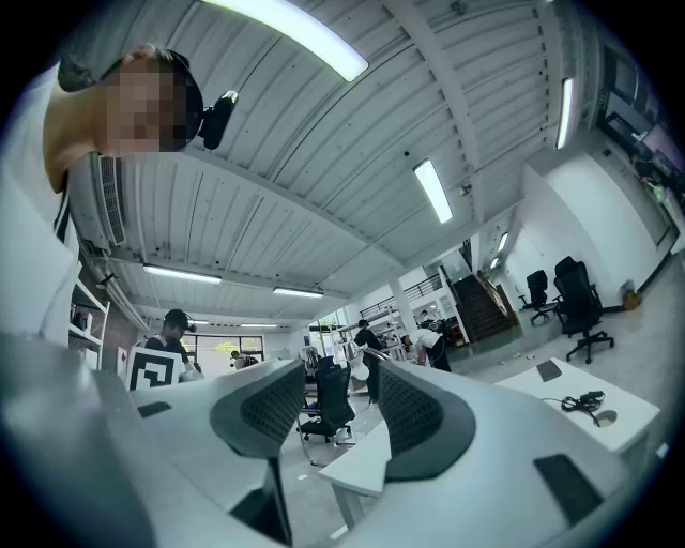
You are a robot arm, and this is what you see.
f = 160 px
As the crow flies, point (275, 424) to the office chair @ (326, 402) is 1.76m.
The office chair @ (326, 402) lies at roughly 1.41m from the camera.
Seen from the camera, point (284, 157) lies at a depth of 1.51m.
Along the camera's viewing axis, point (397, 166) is 1.82m out.
